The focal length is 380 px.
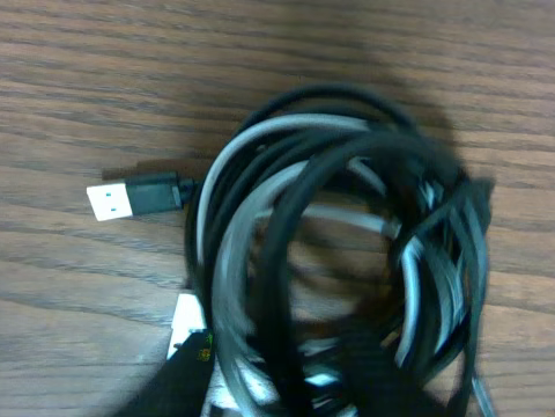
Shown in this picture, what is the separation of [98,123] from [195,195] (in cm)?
4.2

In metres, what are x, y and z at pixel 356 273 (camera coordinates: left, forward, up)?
(-0.030, 0.143, -0.025)

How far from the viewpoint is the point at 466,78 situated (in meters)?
0.144

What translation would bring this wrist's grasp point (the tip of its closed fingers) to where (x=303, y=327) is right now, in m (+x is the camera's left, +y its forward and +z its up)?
(-0.012, 0.046, -0.011)

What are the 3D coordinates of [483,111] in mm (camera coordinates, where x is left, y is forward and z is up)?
(-80, 146, 37)

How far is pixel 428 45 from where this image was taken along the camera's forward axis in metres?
0.142

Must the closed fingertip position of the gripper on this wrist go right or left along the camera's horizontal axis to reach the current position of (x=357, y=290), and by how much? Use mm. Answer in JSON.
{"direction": "right", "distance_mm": 33}

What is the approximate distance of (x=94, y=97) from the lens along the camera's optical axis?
12.9 centimetres

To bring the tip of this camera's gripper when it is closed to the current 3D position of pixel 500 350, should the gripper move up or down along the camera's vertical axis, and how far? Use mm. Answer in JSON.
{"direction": "down", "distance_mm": 24}

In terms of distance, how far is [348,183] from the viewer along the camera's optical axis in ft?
0.429

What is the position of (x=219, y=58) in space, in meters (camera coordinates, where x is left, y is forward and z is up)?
(0.021, 0.133, 0.053)

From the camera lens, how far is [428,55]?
0.466 ft

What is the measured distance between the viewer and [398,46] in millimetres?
140

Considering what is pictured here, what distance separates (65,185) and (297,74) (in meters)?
0.092

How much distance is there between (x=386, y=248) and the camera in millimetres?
143

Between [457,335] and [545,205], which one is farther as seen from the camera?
[545,205]

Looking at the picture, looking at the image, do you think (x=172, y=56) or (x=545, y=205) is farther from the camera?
(x=545, y=205)

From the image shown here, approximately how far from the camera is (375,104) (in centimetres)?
13.8

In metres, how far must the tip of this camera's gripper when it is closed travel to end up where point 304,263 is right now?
0.049

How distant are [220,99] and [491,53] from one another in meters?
0.106

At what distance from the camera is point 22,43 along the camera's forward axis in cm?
12.5

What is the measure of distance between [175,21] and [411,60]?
0.287ft

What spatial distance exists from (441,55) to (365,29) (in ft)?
0.101

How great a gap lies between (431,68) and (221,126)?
82 millimetres
